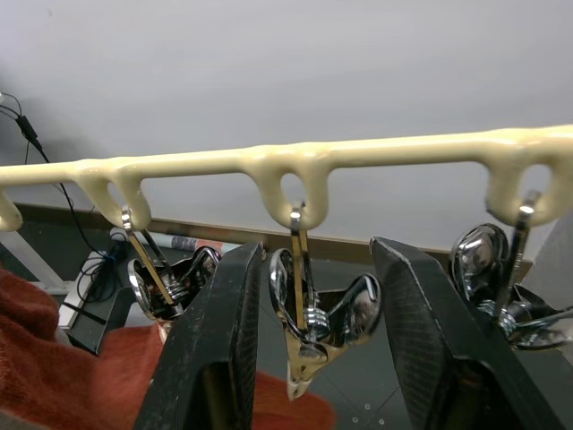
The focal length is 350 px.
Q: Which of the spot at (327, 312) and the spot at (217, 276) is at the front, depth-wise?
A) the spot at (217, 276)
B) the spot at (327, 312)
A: A
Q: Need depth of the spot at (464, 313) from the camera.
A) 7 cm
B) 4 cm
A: A
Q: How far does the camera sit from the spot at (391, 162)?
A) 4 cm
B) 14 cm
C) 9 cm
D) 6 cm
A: C
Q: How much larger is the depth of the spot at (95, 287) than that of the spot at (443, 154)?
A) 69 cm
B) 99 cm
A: B
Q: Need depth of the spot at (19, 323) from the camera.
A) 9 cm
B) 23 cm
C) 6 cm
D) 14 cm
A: D
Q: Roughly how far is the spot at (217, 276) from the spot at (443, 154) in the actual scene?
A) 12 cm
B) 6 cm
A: B
